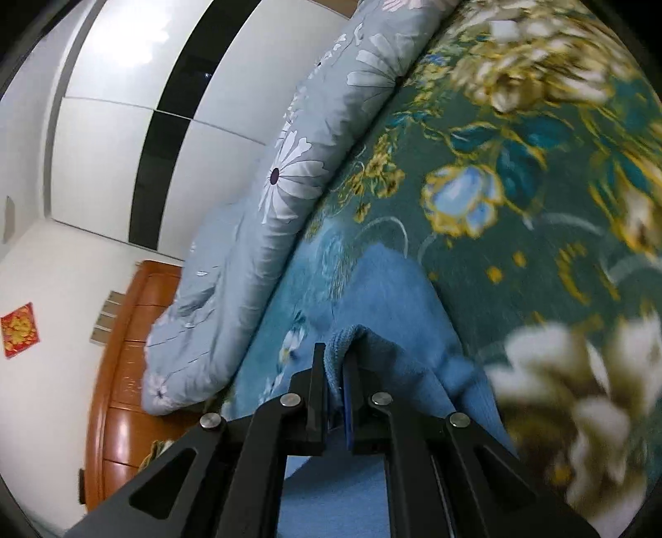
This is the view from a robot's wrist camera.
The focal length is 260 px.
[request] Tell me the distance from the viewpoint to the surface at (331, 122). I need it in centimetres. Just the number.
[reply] 31.8
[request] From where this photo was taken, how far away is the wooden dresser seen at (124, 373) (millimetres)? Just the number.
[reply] 862
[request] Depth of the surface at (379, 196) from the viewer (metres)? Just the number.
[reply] 0.273
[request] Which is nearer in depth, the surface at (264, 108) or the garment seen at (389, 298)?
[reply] garment seen at (389, 298)
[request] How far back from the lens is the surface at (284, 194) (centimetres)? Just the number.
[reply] 39.7
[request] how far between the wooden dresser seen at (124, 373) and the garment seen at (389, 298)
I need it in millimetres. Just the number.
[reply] 1307
